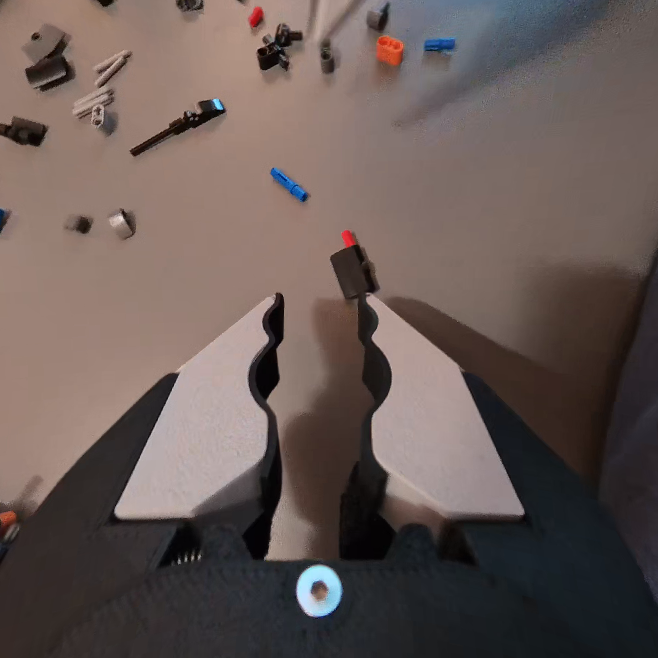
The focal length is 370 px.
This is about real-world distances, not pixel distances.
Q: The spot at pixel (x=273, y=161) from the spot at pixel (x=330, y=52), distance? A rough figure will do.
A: 7 cm
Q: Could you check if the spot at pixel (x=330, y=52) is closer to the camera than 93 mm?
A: no
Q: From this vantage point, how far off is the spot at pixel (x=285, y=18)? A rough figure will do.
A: 22 cm
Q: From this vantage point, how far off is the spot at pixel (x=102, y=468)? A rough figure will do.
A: 7 cm
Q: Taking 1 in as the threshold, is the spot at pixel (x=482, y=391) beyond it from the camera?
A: yes
